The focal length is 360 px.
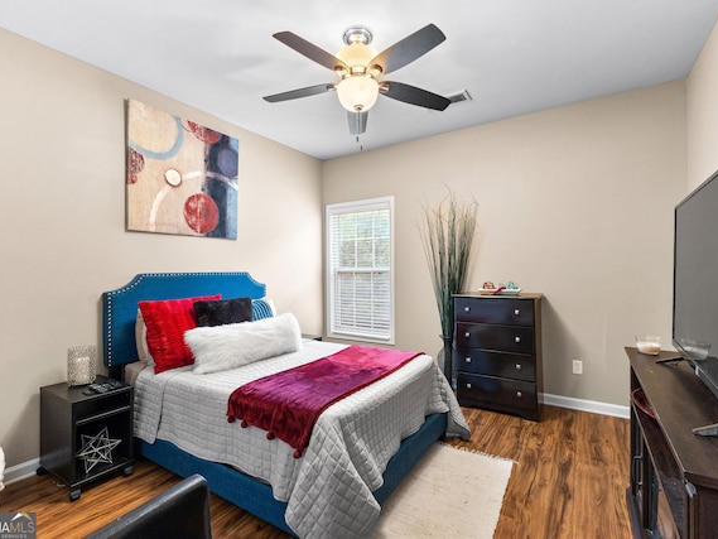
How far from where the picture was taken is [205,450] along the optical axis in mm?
2010

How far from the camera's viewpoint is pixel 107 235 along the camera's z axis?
260 centimetres

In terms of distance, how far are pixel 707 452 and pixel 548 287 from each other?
2560 mm

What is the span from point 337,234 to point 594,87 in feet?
9.66

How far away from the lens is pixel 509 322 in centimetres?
305

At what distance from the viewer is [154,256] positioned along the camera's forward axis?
114 inches

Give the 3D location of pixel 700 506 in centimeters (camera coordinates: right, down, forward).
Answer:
(78, 54, 83)

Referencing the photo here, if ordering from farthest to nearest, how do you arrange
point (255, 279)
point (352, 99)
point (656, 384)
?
point (255, 279) > point (352, 99) > point (656, 384)

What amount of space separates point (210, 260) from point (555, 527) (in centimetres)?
308

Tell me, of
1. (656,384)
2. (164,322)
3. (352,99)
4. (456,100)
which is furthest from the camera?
(456,100)

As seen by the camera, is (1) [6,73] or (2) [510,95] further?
(2) [510,95]

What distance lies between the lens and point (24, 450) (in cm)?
222

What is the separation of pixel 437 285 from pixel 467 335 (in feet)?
2.53

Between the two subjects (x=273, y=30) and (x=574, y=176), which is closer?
(x=273, y=30)

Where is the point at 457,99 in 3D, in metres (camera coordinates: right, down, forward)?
(0.82, -1.42, 3.03)

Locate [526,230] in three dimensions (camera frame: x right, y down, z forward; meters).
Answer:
(1.57, -0.37, 3.39)

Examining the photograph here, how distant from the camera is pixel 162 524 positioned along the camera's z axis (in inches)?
36.5

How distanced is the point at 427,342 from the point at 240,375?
2281mm

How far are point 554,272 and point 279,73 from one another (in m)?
2.81

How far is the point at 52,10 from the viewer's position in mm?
1985

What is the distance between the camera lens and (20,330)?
7.21 feet

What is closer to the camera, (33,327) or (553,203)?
(33,327)

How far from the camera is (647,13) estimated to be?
6.61 ft
